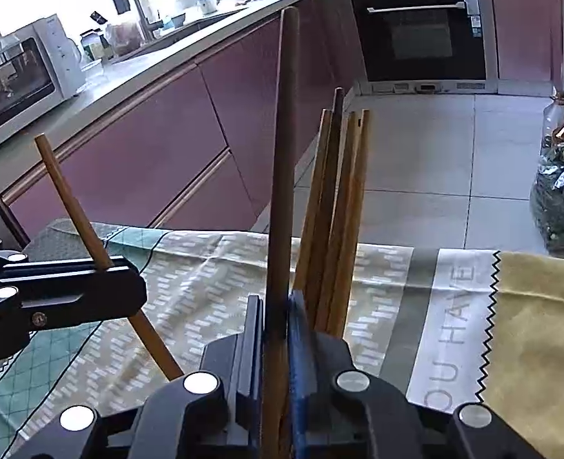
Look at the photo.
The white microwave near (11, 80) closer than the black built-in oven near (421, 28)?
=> Yes.
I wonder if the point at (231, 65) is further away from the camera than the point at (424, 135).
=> No.
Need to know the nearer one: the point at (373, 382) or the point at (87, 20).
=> That would be the point at (373, 382).
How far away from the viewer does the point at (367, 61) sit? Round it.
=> Depth: 2.3m.
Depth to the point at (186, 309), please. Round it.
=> 0.4m, roughly.
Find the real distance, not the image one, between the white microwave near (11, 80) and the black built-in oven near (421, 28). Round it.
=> Somewhere around 2.1m.
